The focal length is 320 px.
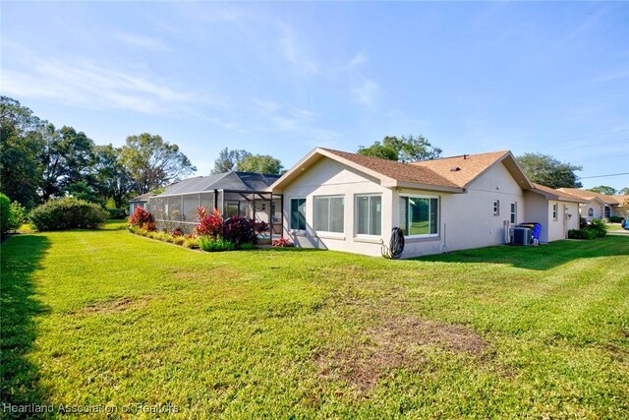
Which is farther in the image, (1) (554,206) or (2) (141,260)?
(1) (554,206)

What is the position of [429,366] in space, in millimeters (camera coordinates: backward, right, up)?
(-3600, 1297, -1756)

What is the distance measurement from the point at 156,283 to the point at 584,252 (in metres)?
16.1

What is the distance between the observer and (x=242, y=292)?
6.45 meters

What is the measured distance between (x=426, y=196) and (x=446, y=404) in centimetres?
1017

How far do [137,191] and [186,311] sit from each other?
176 ft

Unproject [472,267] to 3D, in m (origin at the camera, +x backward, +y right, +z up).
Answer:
(-9.53, 4.69, -1.70)

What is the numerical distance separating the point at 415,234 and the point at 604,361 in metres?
8.27

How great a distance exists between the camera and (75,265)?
9.27m

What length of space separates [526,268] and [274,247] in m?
9.32

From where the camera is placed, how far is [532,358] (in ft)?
12.4

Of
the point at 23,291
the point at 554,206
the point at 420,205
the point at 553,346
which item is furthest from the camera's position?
the point at 554,206

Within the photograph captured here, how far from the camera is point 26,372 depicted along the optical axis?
332 centimetres

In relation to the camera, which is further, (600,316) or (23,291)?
(23,291)

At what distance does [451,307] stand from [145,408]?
4.83 metres

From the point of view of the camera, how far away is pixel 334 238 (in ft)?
42.8

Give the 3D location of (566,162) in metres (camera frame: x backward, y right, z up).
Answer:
(-46.66, 36.71, 6.87)

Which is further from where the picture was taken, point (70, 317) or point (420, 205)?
point (420, 205)

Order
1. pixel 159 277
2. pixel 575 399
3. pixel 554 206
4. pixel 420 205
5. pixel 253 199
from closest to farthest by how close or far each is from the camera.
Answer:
pixel 575 399
pixel 159 277
pixel 420 205
pixel 253 199
pixel 554 206

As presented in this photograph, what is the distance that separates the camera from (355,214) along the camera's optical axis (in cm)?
1234

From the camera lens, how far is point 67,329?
450 cm

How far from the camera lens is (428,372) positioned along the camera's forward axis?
11.4 feet

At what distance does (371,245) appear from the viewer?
11.7 metres
